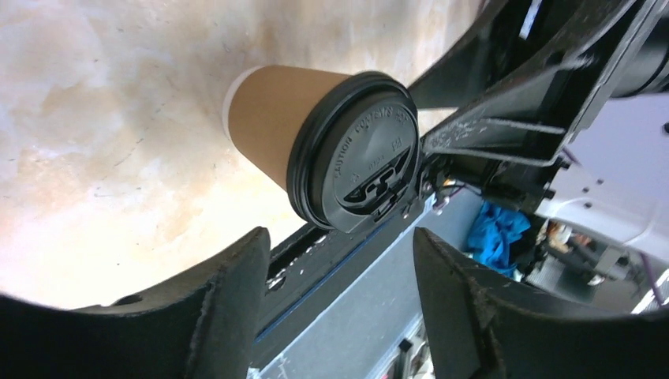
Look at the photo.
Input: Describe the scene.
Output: A brown cup with a black lid is seen from above, tilted in the view, near a pale, mottled surface. Dark gripper fingers show along the bottom edge, and a black mechanical structure is at the upper right. A blurry, cluttered area with something bright blue lies in the background on the right.
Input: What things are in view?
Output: A brown cup with a black lid, a pale mottled surface, black gripper fingers, a black mechanical structure, and a bright blue item among blurry clutter are in view.
Input: What's the approach distance from the fingertips to the cup seen at (272, 130)?
Output: 54 millimeters
Input: Would a move to the left bring the gripper in line with the cup seen at (272, 130)? True or false?
Output: true
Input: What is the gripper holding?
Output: The gripper at the bottom edge isn't holding anything; its fingers are open and apart.
